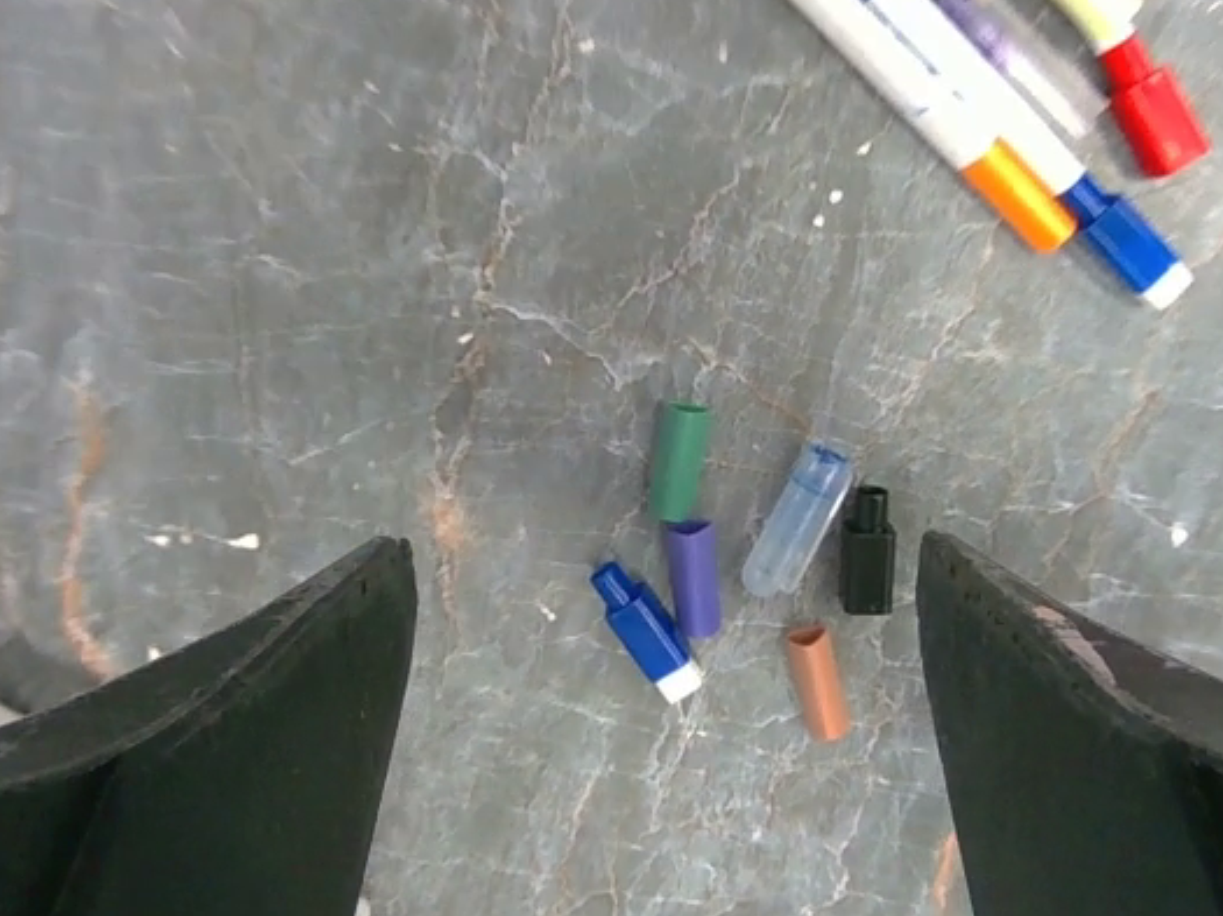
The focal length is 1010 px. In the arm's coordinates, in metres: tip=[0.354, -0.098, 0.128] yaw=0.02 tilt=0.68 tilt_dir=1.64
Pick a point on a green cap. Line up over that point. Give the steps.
Green cap: at (690, 418)
Where the gripper would land: (686, 417)
Error right in the image ≈ 0.001 m
Error up in the image ≈ 0.000 m
Image right, in the arm's axes = (cos(yaw), sin(yaw)) = (cos(0.02), sin(0.02)) = (1.000, 0.020)
Image up, in the arm's axes = (-sin(yaw), cos(yaw)) = (-0.020, 1.000)
Move = error right × image right + error up × image up = 0.001 × (1.000, 0.020) + 0.000 × (-0.020, 1.000) = (0.001, 0.000) m
New position = tip + move = (0.354, -0.098) + (0.001, 0.000) = (0.355, -0.098) m
Distance to move = √(0.001² + 0.000²) = 0.001 m
Lined up before moving (within 0.02 m)? 0.001 < 0.02, so yes
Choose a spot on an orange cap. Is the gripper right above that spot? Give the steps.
Orange cap: at (998, 173)
Where the gripper would land: (686, 417)
Error right in the image ≈ 0.076 m
Error up in the image ≈ 0.060 m
Image right, in the arm's axes = (cos(yaw), sin(yaw)) = (cos(0.02), sin(0.02)) = (1.000, 0.020)
Image up, in the arm's axes = (-sin(yaw), cos(yaw)) = (-0.020, 1.000)
Move = error right × image right + error up × image up = 0.076 × (1.000, 0.020) + 0.060 × (-0.020, 1.000) = (0.075, 0.062) m
New position = tip + move = (0.354, -0.098) + (0.075, 0.062) = (0.429, -0.036) m
Distance to move = √(0.075² + 0.062²) = 0.097 m
Lined up (within 0.02 m)? 0.097 ≥ 0.02, so no
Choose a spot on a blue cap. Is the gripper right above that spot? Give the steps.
Blue cap: at (1128, 243)
Where the gripper would land: (686, 417)
Error right in the image ≈ 0.109 m
Error up in the image ≈ 0.044 m
Image right, in the arm's axes = (cos(yaw), sin(yaw)) = (cos(0.02), sin(0.02)) = (1.000, 0.020)
Image up, in the arm's axes = (-sin(yaw), cos(yaw)) = (-0.020, 1.000)
Move = error right × image right + error up × image up = 0.109 × (1.000, 0.020) + 0.044 × (-0.020, 1.000) = (0.108, 0.046) m
New position = tip + move = (0.354, -0.098) + (0.108, 0.046) = (0.462, -0.052) m
Distance to move = √(0.108² + 0.046²) = 0.117 m
Lined up (within 0.02 m)? 0.117 ≥ 0.02, so no
